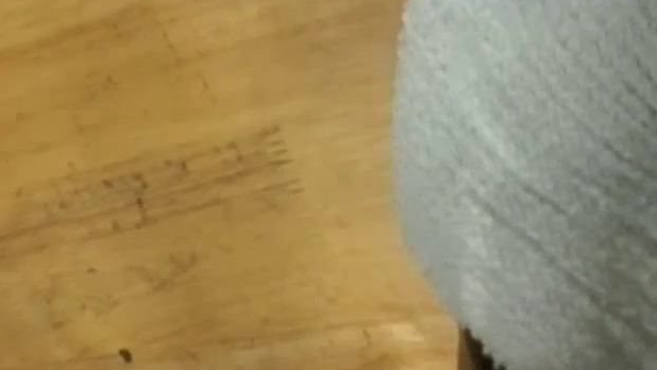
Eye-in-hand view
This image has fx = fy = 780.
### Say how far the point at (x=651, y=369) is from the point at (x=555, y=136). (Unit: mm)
About 40 mm

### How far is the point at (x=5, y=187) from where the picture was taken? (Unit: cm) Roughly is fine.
About 26 cm

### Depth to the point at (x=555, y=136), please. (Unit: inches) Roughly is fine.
About 5 in

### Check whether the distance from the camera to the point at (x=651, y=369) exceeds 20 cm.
No

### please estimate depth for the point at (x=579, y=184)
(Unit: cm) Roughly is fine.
About 12 cm

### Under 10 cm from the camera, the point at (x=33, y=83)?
No

